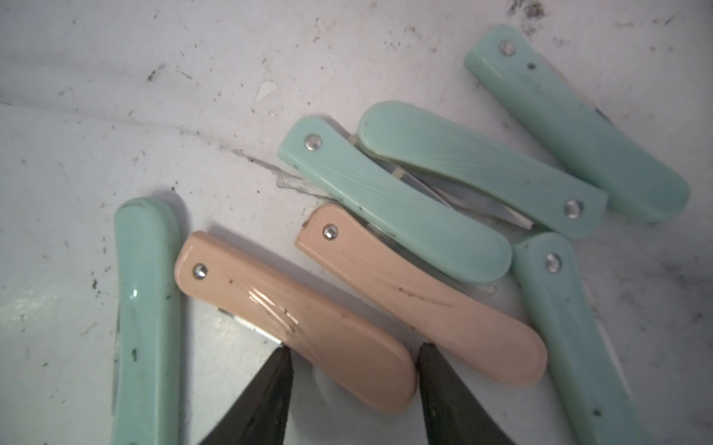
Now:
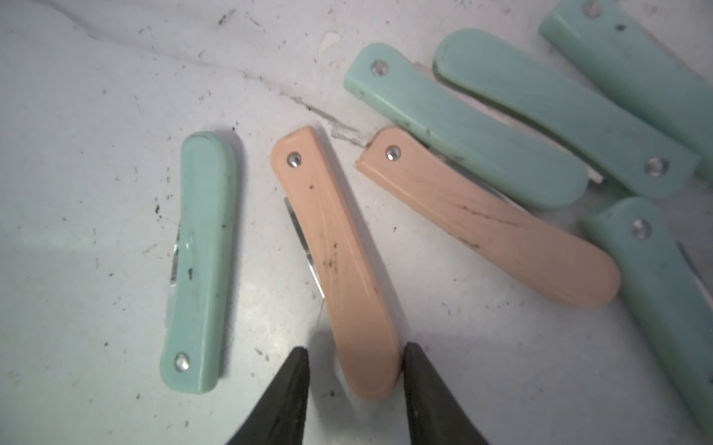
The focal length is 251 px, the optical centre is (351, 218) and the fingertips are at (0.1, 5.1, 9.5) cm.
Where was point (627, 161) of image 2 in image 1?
[547, 207]
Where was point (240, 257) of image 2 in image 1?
[191, 324]
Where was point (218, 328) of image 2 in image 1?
[172, 408]
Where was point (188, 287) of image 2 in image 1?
[133, 370]
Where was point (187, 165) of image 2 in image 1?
[122, 237]
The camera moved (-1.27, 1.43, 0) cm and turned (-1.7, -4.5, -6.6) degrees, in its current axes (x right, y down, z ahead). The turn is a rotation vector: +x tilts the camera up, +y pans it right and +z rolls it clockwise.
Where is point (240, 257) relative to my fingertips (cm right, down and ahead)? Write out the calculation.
In image 1: (191, 324)
Lens distortion: small, but non-square pixels can throw off triangulation
Estimated depth ~ 10.6 cm
Right of the camera = (x - centre x) * depth / focal length = (240 - 351) * 10.6 / 251 = -4.7 cm
Down from the camera = (y - centre y) * depth / focal length = (257 - 218) * 10.6 / 251 = 1.6 cm
Offset = (right, down, depth) - fingertips = (-4.7, 1.6, 10.6) - (0.1, 5.1, 9.5) = (-4.8, -3.5, 1.1) cm
If I closed now, would that point be between the fingertips? no
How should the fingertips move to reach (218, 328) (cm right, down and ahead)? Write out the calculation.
In image 1: (172, 408)
Lens distortion: small, but non-square pixels can throw off triangulation
Estimated depth ~ 9.8 cm
Right of the camera ~ -5.2 cm
Down from the camera ~ 4.0 cm
Offset = (right, down, depth) - fingertips = (-5.2, 4.0, 9.8) - (0.1, 5.1, 9.5) = (-5.3, -1.1, 0.3) cm
If I closed now, would that point be between the fingertips? no
